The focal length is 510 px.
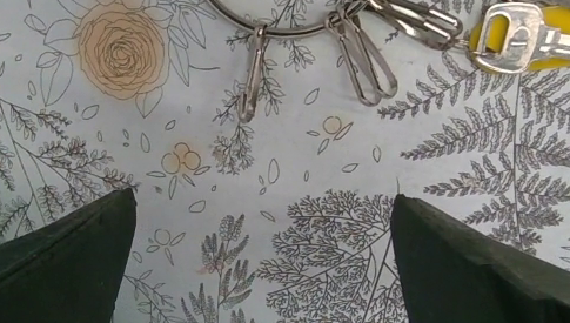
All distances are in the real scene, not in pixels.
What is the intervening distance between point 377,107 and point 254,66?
0.168 feet

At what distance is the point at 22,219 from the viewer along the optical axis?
0.241 metres

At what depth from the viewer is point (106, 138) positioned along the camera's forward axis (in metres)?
0.221

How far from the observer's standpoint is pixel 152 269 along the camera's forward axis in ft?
0.785

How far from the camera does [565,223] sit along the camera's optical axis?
0.672ft

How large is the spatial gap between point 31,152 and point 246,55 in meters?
0.112

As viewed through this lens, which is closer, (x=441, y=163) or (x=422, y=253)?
(x=422, y=253)

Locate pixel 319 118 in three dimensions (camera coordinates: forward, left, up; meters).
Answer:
(0.205, -0.013, 0.018)

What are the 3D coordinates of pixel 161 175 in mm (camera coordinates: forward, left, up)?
(223, 55, -6)

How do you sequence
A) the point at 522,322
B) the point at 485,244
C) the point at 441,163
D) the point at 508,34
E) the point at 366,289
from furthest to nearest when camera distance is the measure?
1. the point at 366,289
2. the point at 441,163
3. the point at 508,34
4. the point at 485,244
5. the point at 522,322

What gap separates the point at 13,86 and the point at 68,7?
4.6 centimetres

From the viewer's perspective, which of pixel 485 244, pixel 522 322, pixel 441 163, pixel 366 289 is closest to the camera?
pixel 522 322

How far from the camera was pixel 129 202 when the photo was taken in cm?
14.8

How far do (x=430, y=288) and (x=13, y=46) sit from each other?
0.196 meters

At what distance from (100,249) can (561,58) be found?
16.5cm

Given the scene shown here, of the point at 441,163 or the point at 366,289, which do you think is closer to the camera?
the point at 441,163

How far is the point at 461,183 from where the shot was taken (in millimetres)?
205

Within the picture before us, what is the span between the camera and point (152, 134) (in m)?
0.217

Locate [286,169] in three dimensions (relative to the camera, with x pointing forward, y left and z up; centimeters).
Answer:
(21.4, 0.0, -0.3)

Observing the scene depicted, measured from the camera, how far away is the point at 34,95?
219mm

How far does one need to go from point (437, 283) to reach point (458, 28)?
102 millimetres

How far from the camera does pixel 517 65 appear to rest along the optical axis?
18.4 cm

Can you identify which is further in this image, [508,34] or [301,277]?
[301,277]
